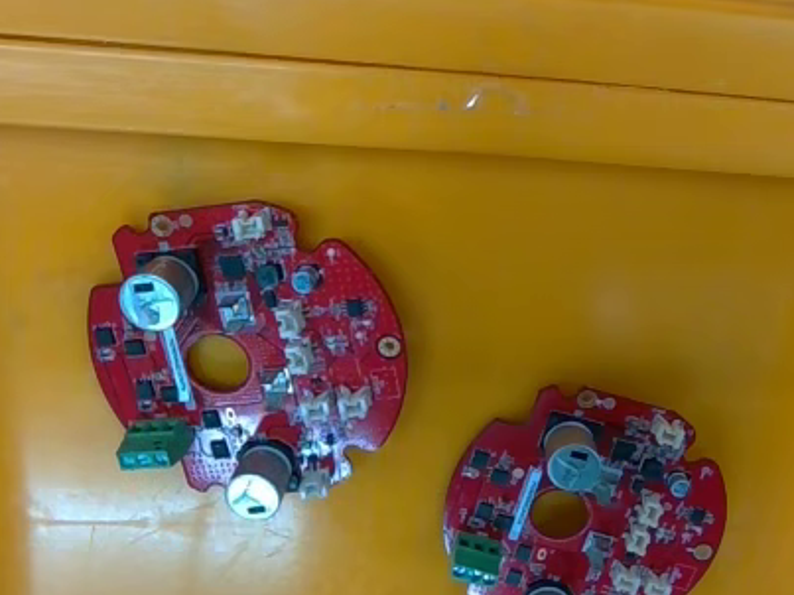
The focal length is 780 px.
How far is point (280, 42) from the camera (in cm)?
14.0
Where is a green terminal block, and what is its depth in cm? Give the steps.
Pixel: (162, 442)
Endpoints: (118, 448), (192, 440)
Size in the image = √((192 − 118)² + (448 − 440)²) = 74 px
Physical size ≈ 2.0 cm
Depth = focal length × physical size ÷ size in the image = 780 × 2.0 ÷ 74 = 21.1 cm
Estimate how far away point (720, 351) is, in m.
0.247
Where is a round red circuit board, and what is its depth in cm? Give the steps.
Pixel: (649, 525)
Endpoints: (458, 467), (712, 558)
Size in the image = √((712 − 458)² + (558 − 467)²) = 270 px
Physical size ≈ 9.1 cm
Depth = focal length × physical size ÷ size in the image = 780 × 9.1 ÷ 270 = 26.3 cm
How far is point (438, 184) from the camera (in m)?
0.218
